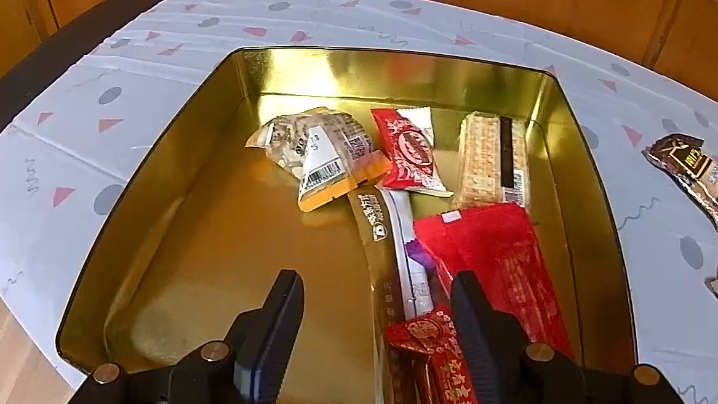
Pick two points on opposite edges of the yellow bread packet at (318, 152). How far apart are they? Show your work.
Physical size ≈ 5.5 cm
Edge pixels: (292, 173), (357, 122)
Apparent size = √((357 - 292)² + (173 - 122)²) = 83 px
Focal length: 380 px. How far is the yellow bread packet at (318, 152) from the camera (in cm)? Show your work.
Distance from the camera = focal length · physical size / apparent size = 380 · 5.5 / 83 = 25.2 cm
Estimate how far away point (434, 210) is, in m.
0.243
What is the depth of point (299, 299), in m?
0.107
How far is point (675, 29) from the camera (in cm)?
39.1
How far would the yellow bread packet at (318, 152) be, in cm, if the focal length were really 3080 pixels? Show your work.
Distance from the camera = focal length · physical size / apparent size = 3080 · 5.5 / 83 = 204.1 cm
